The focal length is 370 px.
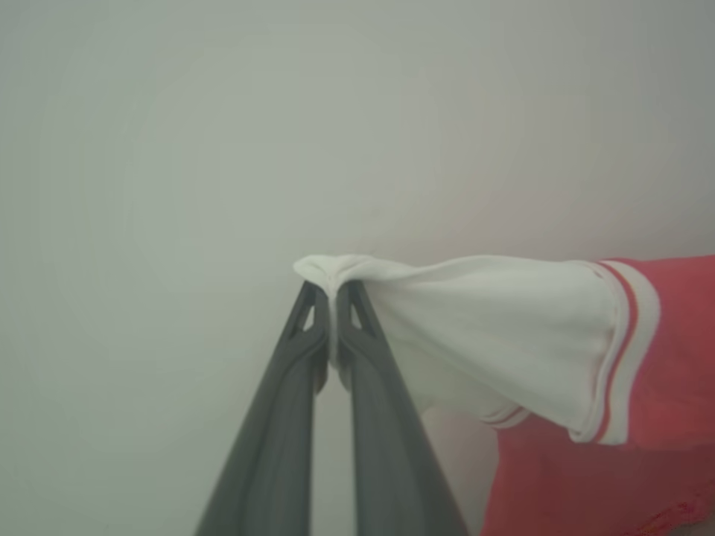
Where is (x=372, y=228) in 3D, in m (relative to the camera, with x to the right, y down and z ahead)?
(0.011, -0.031, 0.281)

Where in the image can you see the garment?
[704,351]

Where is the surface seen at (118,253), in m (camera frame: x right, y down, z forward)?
(-0.181, -0.011, 0.270)

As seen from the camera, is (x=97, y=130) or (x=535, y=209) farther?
(x=535, y=209)

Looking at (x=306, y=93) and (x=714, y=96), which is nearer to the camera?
(x=306, y=93)

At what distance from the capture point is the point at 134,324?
28.6cm

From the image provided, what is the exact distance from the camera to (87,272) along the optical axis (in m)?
0.272

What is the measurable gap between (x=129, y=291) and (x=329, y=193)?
0.174 meters

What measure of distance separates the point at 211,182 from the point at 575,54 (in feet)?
0.916

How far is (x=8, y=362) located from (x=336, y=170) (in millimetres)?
313

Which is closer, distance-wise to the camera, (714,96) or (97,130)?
(97,130)

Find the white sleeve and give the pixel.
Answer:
(488, 319)

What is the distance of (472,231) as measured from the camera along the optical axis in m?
0.289

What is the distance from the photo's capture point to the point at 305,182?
26.7 centimetres

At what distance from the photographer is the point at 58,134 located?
0.240 m

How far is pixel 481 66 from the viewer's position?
0.836 ft

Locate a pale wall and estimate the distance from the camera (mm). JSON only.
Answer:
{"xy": [93, 148], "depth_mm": 246}

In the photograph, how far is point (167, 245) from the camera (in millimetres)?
272

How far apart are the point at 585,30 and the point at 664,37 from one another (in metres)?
0.065

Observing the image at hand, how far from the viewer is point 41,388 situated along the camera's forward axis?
0.935 ft
